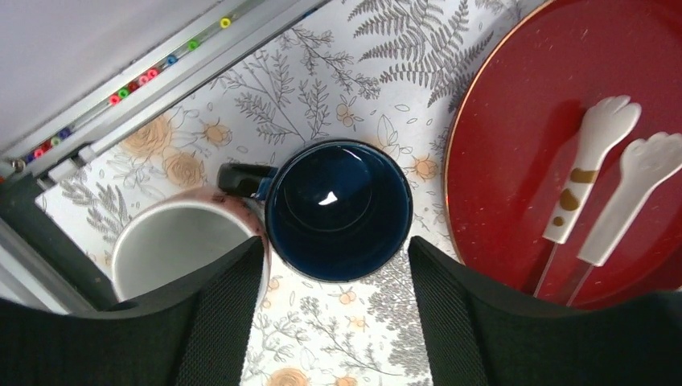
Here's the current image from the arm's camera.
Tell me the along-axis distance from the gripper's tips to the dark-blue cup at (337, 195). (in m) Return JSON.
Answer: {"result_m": 0.102}
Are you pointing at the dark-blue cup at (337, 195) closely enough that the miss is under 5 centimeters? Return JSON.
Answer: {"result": false}
